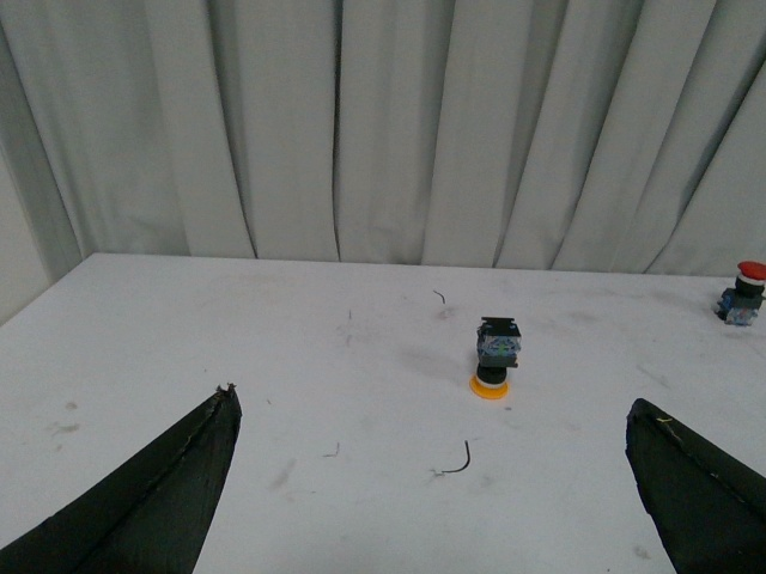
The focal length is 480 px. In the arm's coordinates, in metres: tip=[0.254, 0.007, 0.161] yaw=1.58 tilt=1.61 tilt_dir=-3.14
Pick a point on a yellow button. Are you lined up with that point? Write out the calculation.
Yellow button: at (496, 356)
Going straight down, the gripper lands: below the image
Error right in the image ≈ 0.106 m
Error up in the image ≈ 0.288 m
Image right, in the arm's axes = (cos(yaw), sin(yaw)) = (cos(1.58), sin(1.58)) = (-0.009, 1.000)
Image up, in the arm's axes = (-sin(yaw), cos(yaw)) = (-1.000, -0.009)
Move = error right × image right + error up × image up = 0.106 × (-0.009, 1.000) + 0.288 × (-1.000, -0.009) = (-0.289, 0.103) m
Goal = tip + move = (0.254, 0.007) + (-0.289, 0.103) = (-0.035, 0.110) m
Distance to move = √((-0.289)² + 0.103²) = 0.307 m
Lined up (within 0.02 m)? 0.307 ≥ 0.02, so no
